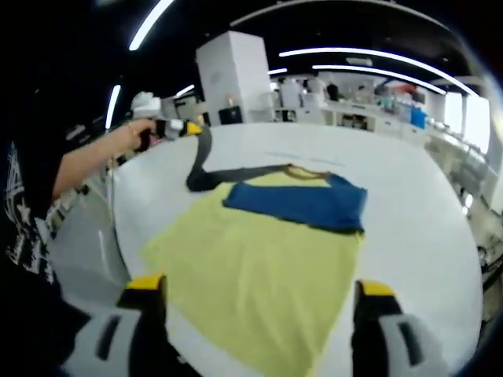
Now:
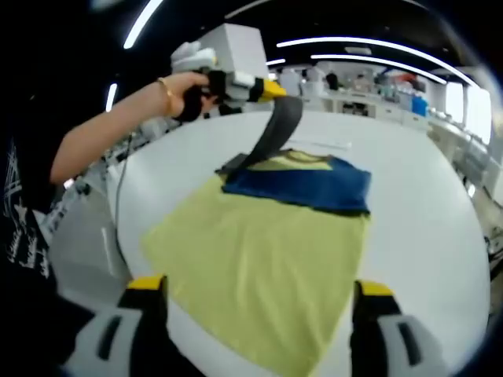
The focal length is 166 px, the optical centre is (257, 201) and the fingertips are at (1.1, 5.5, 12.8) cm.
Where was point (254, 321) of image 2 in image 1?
[252, 330]
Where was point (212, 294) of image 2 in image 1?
[212, 303]
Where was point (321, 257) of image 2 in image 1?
[316, 273]
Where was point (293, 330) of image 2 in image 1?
[288, 339]
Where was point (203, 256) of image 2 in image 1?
[203, 268]
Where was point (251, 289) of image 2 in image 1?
[250, 300]
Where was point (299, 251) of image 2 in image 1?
[295, 267]
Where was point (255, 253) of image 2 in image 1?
[253, 267]
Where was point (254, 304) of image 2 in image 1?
[252, 314]
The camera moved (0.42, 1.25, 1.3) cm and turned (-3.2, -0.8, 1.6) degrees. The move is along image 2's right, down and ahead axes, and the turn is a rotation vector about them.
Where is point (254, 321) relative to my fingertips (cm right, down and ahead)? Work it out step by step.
Match in image 1: (252, 330)
Lens distortion: too large to triangulate
Depth: about 14.6 cm
Right of the camera: about -0.3 cm
Down from the camera: about 13.1 cm
Offset = (right, down, depth) - fingertips = (-0.3, 13.1, 14.6) - (1.1, 5.5, 12.8) = (-1.4, 7.6, 1.8) cm
Would the fingertips close on that exact spot? no
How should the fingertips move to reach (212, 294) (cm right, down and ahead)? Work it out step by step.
Match in image 1: (212, 303)
Lens distortion: too large to triangulate
Depth: about 18.1 cm
Right of the camera: about -5.6 cm
Down from the camera: about 11.7 cm
Offset = (right, down, depth) - fingertips = (-5.6, 11.7, 18.1) - (1.1, 5.5, 12.8) = (-6.7, 6.2, 5.3) cm
Would the fingertips close on that exact spot? no
